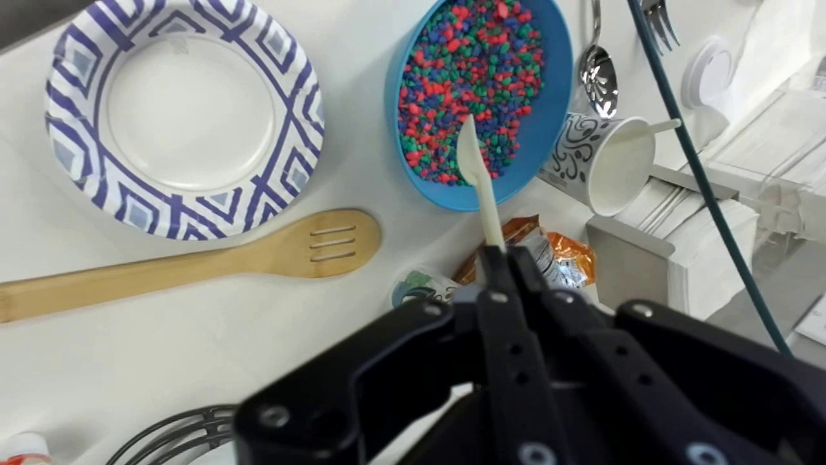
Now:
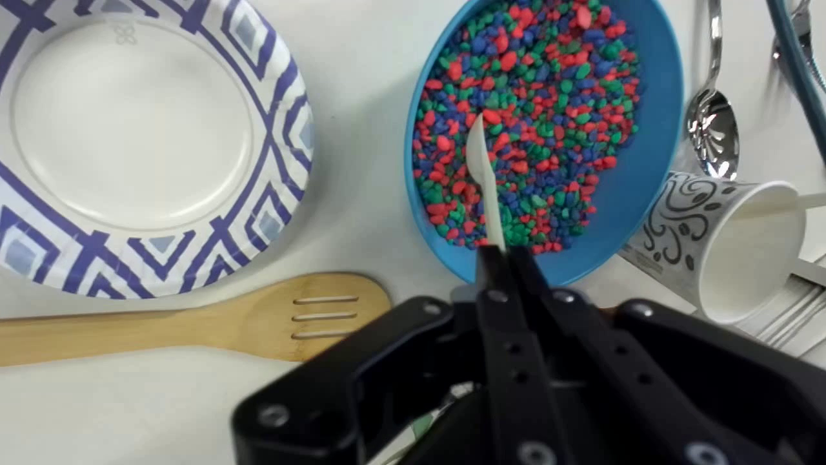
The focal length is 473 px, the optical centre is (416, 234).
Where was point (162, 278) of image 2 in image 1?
[230, 222]
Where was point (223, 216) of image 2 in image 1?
[260, 174]
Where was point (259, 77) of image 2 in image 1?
[283, 72]
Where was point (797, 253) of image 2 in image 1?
[652, 161]
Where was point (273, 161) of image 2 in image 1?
[296, 131]
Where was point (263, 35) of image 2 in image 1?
[289, 44]
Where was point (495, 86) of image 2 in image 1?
[445, 63]
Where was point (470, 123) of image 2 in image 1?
[430, 93]
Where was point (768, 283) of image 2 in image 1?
[635, 185]
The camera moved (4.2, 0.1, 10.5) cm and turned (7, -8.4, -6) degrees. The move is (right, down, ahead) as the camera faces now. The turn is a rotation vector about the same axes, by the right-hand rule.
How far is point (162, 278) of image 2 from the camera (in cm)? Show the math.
In image 1: (230, 222)
Lens distortion: small
With the camera's turn undone = (230, 222) rotated by (-7, 8.4, 6) degrees = (305, 264)
Disparity in x = 305 − 162 = 143 px
Pixels from centre = 305 − 416 = -111 px
Depth = (focal length × move right − pixels from centre × move ahead) ÷ disparity = (473 × 4.2 − (-111) × 10.5) ÷ 143 = (1986.6 − (-1165.5)) ÷ 143 = 3152.1 ÷ 143 = 22.0 cm
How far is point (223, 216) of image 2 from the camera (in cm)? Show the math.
In image 1: (260, 174)
Lens distortion: small
With the camera's turn undone = (260, 174) rotated by (-7, 8.4, 6) degrees = (339, 221)
Disparity in x = 339 − 223 = 116 px
Pixels from centre = 339 − 416 = -77 px
Depth = (focal length × move right − pixels from centre × move ahead) ÷ disparity = (473 × 4.2 − (-77) × 10.5) ÷ 116 = (1986.6 − (-808.5)) ÷ 116 = 2795.1 ÷ 116 = 24.1 cm
